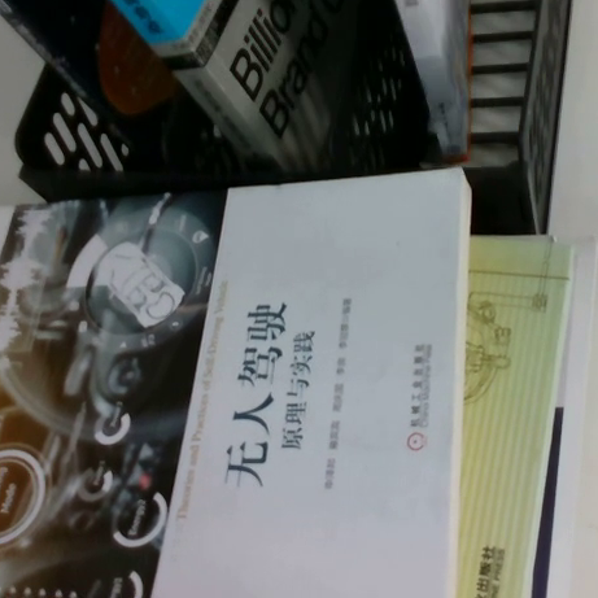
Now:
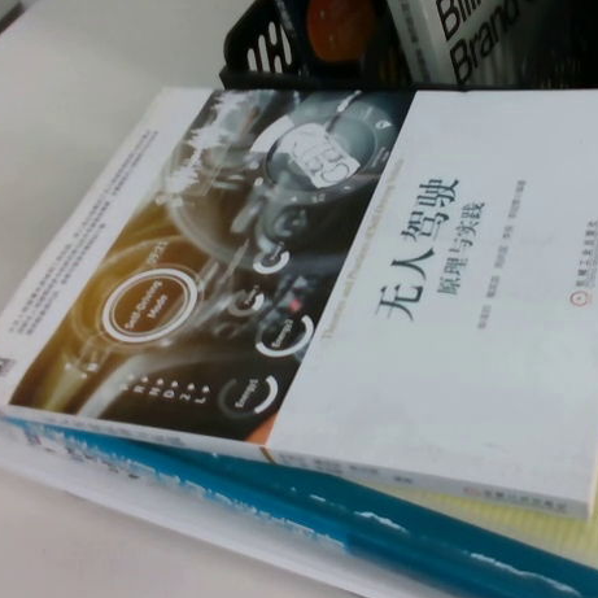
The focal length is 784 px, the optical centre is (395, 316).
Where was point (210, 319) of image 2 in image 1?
[63, 509]
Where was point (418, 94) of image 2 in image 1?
[230, 192]
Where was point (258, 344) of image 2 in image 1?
[115, 534]
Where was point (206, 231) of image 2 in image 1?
[40, 397]
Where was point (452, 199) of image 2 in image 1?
[282, 328]
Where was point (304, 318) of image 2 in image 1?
[156, 496]
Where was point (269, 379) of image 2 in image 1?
[132, 575]
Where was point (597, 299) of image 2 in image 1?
[432, 439]
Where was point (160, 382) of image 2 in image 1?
[27, 591]
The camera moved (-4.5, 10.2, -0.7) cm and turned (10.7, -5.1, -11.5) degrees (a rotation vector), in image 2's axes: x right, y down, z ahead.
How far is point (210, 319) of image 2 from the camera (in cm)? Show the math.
In image 1: (63, 509)
Lens distortion: small
Corrected for the turn = (63, 509) rotated by (-10.7, 5.1, 11.5) degrees = (79, 596)
Shift in y = 596 - 319 = 277 px
Pixels from centre = 596 - 316 = 280 px
Depth = (focal length × move down - pixels from centre × move ahead) / shift = (784 × 10.2 - 280 × (-0.7)) / 277 = (7996.8 - (-196)) / 277 = 8192.8 / 277 = 29.6 cm
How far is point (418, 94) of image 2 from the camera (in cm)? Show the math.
In image 1: (230, 192)
Lens distortion: small
Corrected for the turn = (230, 192) rotated by (-10.7, 5.1, 11.5) degrees = (316, 317)
Shift in y = 317 - 94 = 223 px
Pixels from centre = 317 - 316 = 1 px
Depth = (focal length × move down - pixels from centre × move ahead) / shift = (784 × 10.2 - 1 × (-0.7)) / 223 = (7996.8 - (-0.7)) / 223 = 7997.5 / 223 = 35.9 cm
